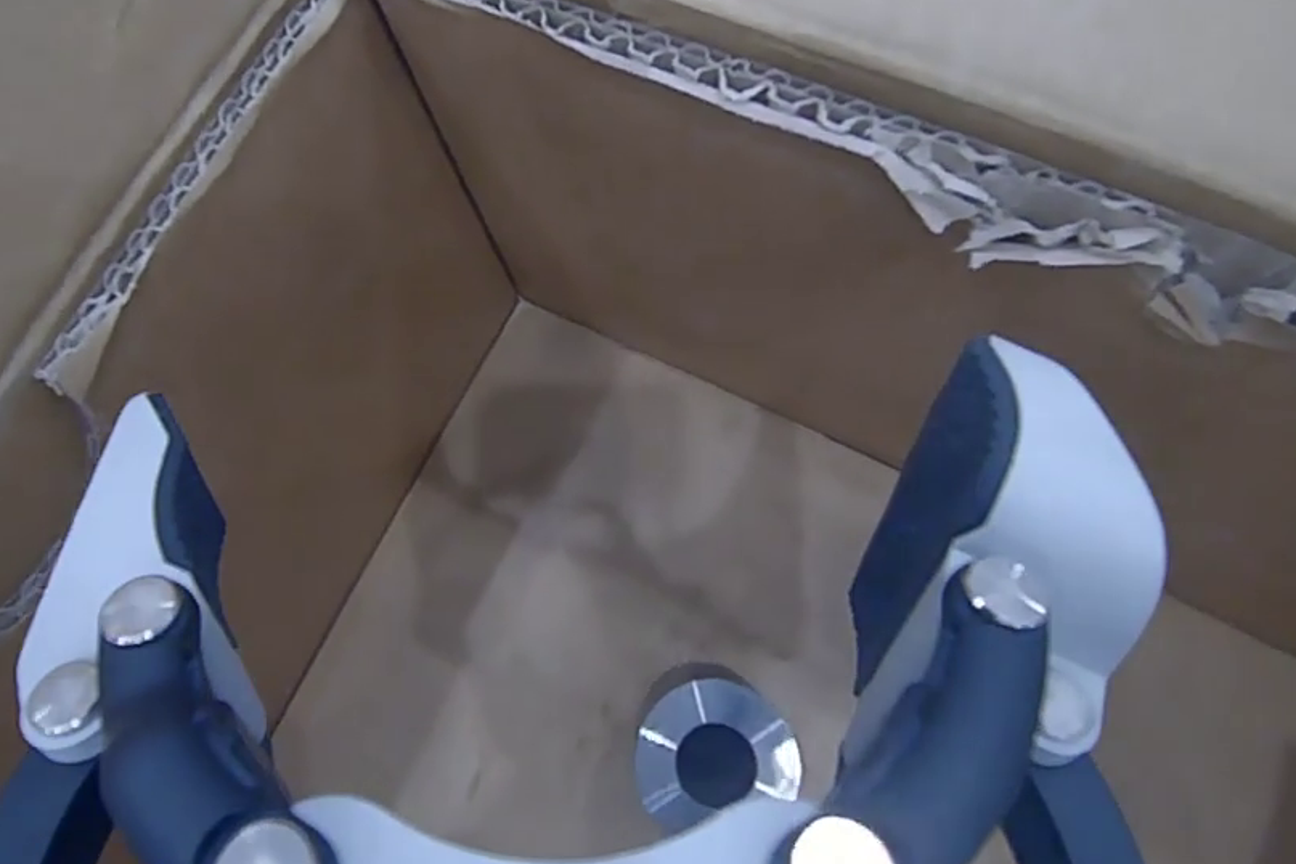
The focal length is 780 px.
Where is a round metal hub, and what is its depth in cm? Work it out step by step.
Pixel: (710, 742)
Edges: (635, 764), (785, 721)
Apparent span = √((785 - 635)² + (764 - 721)²) = 156 px
Real span ≈ 3.6 cm
Distance from the camera = focal length × real span / apparent span = 780 × 3.6 / 156 = 18.0 cm
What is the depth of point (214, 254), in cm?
13.8
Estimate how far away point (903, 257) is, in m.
0.13
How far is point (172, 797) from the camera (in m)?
0.07
